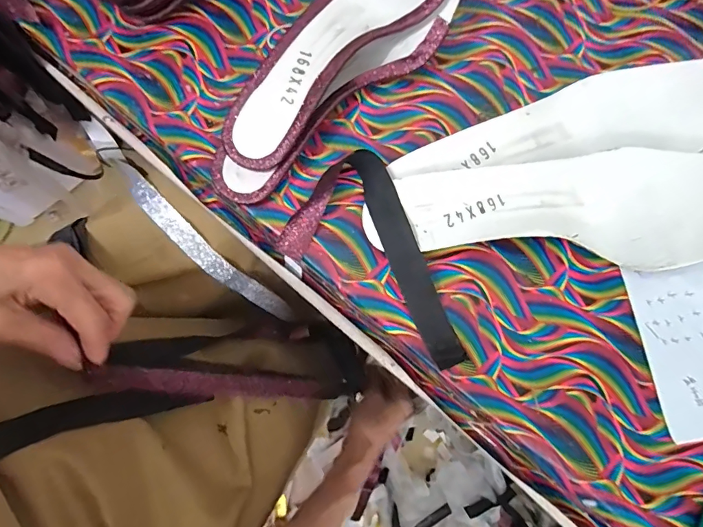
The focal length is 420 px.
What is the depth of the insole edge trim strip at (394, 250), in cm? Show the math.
Edge pixels: (353, 152), (445, 370)
Physical span: about 16.6 cm
Span in the image = sqrt((445 - 353)^2 + (370 - 152)^2) = 237 px
Distance from the camera = focal length * physical span / span in the image = 420 * 16.6 / 237 = 29.4 cm
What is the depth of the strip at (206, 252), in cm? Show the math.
Edge pixels: (116, 166), (290, 320)
Physical span: about 23.7 cm
Span in the image = sqrt((290 - 116)^2 + (320 - 166)^2) = 232 px
Distance from the camera = focal length * physical span / span in the image = 420 * 23.7 / 232 = 42.9 cm
